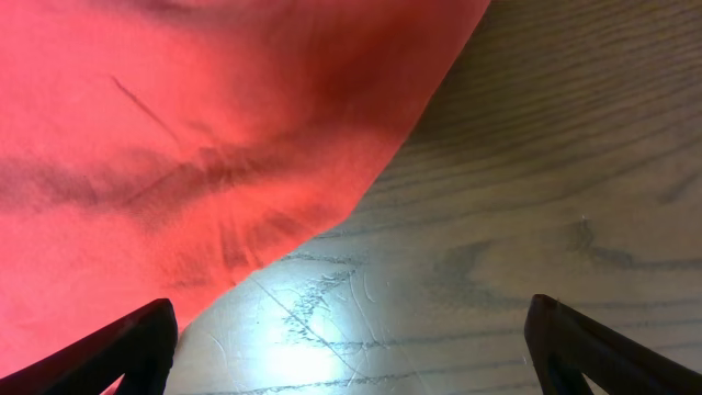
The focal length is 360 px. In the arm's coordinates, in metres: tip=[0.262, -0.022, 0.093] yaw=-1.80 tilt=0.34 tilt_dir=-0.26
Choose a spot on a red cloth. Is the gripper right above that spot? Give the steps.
Red cloth: at (208, 116)
Going straight down, the gripper lands at: (346, 241)
Gap right in the picture ≈ -0.075 m
Gap up in the picture ≈ 0.069 m
Picture right, in the arm's axes = (cos(yaw), sin(yaw)) = (cos(-1.80), sin(-1.80)) = (-0.227, -0.974)
Picture up, in the arm's axes = (-sin(yaw), cos(yaw)) = (0.974, -0.227)
Move = gap right × picture right + gap up × picture up = -0.075 × (-0.227, -0.974) + 0.069 × (0.974, -0.227) = (0.084, 0.057) m
New position = tip + move = (0.262, -0.022) + (0.084, 0.057) = (0.346, 0.035) m
Length of the move = √(0.084² + 0.057²) = 0.102 m
Lined up (within 0.02 m)? 0.102 ≥ 0.02, so no
